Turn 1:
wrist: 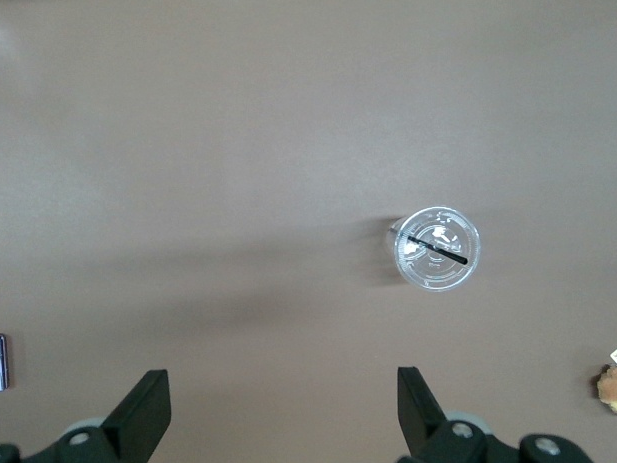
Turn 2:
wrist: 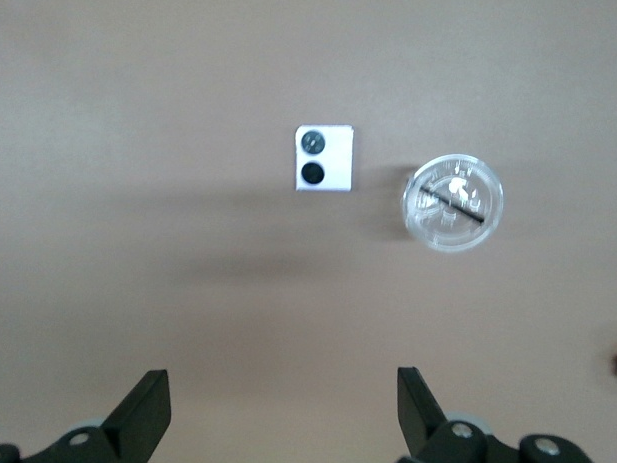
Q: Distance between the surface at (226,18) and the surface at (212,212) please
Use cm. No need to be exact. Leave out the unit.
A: 26
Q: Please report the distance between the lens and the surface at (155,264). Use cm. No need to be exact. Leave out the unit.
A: 58
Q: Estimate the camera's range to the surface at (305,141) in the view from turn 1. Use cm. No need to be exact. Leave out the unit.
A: 56
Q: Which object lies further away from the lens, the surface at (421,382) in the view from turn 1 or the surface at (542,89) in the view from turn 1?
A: surface at (542,89) in the view from turn 1
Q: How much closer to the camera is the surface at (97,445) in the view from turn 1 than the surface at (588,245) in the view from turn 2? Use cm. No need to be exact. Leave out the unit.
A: 41
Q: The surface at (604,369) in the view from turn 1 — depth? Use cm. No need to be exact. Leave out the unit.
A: 58
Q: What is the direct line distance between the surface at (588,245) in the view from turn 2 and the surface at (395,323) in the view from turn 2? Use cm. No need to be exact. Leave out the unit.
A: 28
